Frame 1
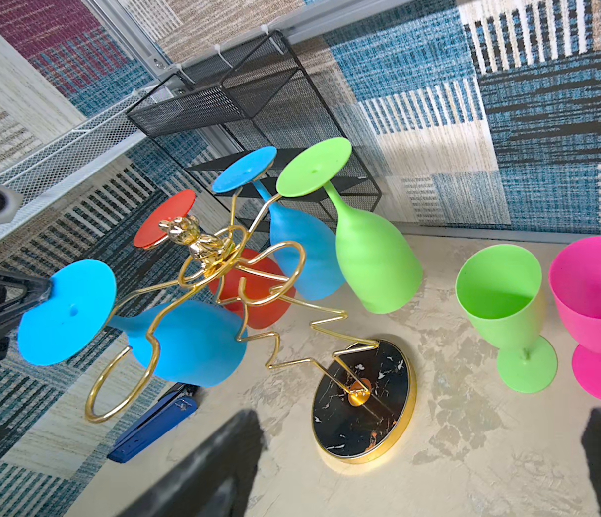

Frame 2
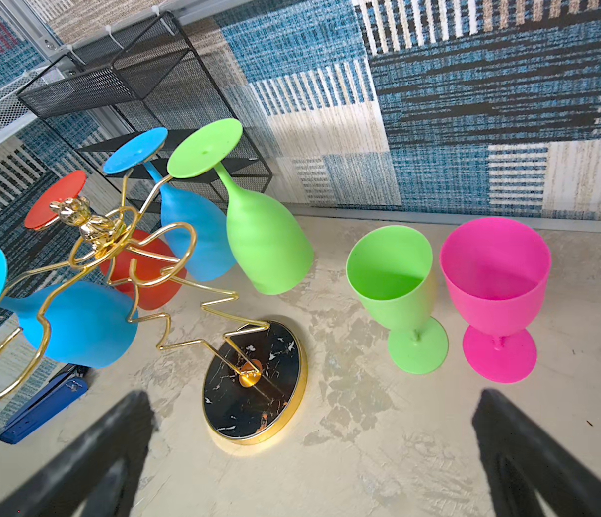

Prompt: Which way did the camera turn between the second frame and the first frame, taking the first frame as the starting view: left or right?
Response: right

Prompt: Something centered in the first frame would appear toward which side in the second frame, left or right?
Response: left

